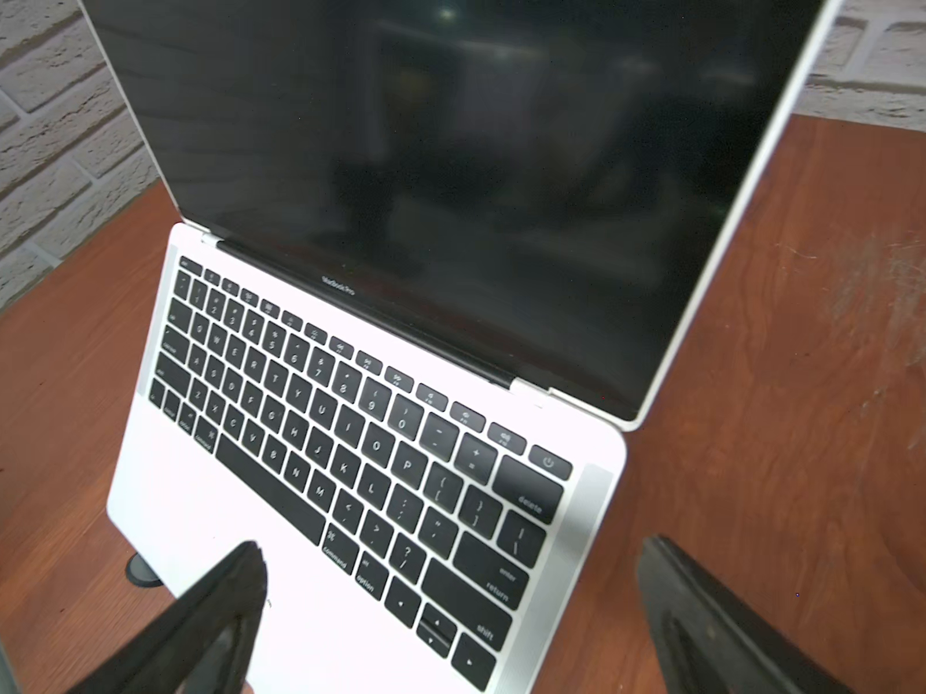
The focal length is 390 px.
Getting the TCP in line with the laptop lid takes 0.4 in right and 3.1 in up.
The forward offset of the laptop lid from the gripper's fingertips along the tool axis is 2.8 in.
